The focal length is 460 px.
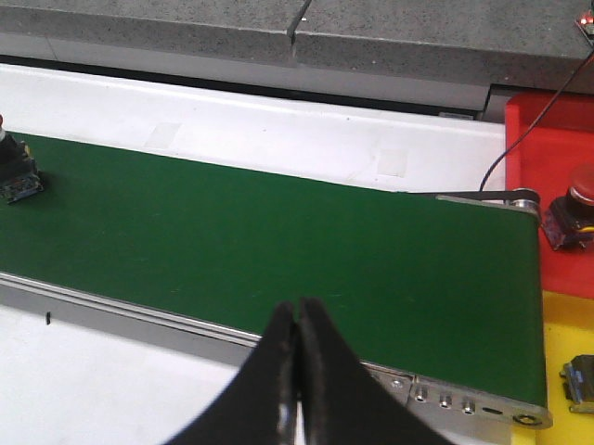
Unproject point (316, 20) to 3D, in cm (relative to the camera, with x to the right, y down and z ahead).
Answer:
(2.5, -21.4, 51.5)

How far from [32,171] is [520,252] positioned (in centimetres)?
39.7

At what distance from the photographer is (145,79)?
0.632 metres

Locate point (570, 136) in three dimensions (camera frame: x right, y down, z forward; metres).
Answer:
(0.300, -0.082, 0.501)

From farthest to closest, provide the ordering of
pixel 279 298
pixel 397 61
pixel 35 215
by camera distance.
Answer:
pixel 397 61
pixel 35 215
pixel 279 298

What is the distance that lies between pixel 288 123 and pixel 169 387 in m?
0.323

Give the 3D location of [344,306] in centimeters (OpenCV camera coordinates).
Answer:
(3.5, 6.6, 31.7)

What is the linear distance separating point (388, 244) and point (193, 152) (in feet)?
0.915

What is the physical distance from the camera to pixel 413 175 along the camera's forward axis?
0.483 metres

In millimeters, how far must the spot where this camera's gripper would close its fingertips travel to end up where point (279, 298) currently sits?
210

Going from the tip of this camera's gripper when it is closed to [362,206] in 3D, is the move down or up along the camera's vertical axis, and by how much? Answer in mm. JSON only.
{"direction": "up", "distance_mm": 37}

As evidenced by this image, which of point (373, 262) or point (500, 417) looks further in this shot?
point (373, 262)

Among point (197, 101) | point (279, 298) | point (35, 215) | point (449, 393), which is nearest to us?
point (449, 393)

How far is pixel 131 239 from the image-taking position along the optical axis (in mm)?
367

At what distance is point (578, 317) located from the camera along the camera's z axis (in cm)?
36.0

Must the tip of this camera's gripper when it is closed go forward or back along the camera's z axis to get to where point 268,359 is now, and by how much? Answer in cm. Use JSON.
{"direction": "back", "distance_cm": 3.3}

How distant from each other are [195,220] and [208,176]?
0.048 m

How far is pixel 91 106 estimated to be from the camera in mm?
597

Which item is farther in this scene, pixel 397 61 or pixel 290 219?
pixel 397 61

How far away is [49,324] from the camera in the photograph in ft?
1.321

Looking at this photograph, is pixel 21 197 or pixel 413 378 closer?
pixel 413 378

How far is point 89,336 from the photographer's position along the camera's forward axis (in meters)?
0.392

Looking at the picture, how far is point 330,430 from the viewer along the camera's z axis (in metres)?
0.062

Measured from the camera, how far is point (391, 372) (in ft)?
0.944

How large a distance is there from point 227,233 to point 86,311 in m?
0.155

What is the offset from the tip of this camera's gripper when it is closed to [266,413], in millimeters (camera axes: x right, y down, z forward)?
(-7, -2, -50)

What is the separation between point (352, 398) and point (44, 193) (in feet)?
1.349
